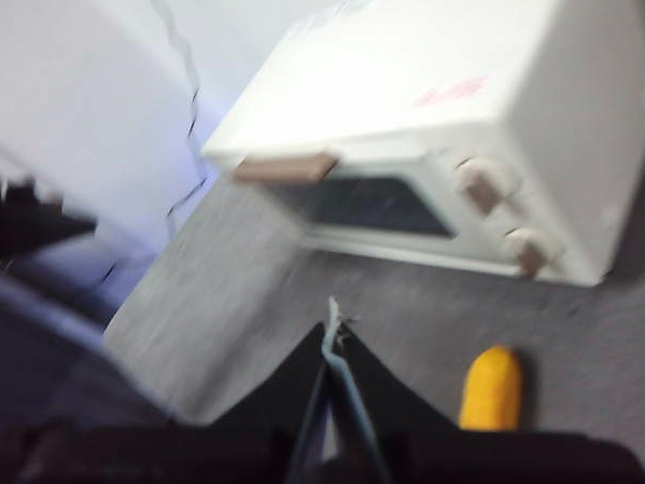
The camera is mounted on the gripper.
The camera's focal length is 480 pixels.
is the spot at pixel x=485, y=358 further away than 82 cm from cam
Write 1 for yes and 0 for no. 0
is the corn seen at x=492, y=388 further away than 10 cm from cam
Write 1 for yes and 0 for no. 1
is the oven seen at x=444, y=146 further away than 60 cm from cam
Write 1 for yes and 0 for no. 0
